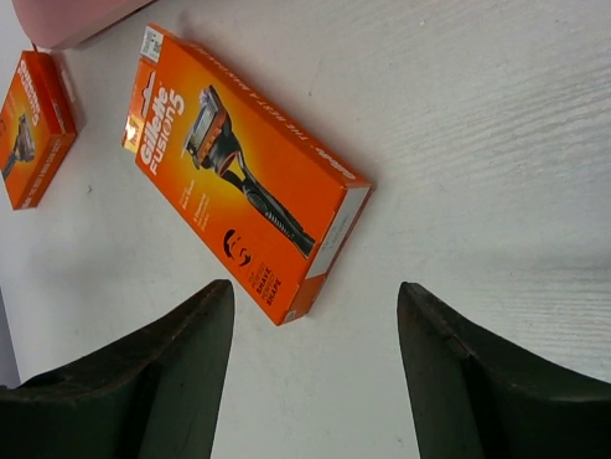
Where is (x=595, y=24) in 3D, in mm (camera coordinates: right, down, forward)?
(104, -73, 169)

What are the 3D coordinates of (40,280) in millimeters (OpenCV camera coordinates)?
(-342, 66, 634)

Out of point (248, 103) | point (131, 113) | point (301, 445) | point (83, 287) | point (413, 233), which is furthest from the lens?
point (83, 287)

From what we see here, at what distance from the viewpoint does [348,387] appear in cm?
28.3

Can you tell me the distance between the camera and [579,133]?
17.9cm

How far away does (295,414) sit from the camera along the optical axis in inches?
12.60

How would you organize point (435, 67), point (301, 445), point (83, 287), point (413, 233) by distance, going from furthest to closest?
1. point (83, 287)
2. point (301, 445)
3. point (413, 233)
4. point (435, 67)

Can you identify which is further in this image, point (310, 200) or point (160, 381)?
point (310, 200)

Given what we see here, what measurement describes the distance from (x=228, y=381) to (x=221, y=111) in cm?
20.1

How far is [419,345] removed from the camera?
0.114 metres

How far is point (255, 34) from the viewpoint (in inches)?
11.37

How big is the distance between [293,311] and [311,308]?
0.017 metres

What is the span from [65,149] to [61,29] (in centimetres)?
13.3

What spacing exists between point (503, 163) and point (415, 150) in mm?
42

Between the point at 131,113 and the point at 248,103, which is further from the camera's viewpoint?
the point at 131,113

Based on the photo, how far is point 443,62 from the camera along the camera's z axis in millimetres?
211

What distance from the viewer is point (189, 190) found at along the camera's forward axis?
0.320 m

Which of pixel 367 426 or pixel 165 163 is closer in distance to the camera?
pixel 367 426

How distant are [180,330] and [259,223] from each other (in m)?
0.179

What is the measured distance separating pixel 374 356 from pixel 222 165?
0.140 meters

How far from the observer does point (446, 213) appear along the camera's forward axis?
0.222 m

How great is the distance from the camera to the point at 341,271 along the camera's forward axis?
27.2cm

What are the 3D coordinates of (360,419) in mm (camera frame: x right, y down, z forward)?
(31, 109, 281)
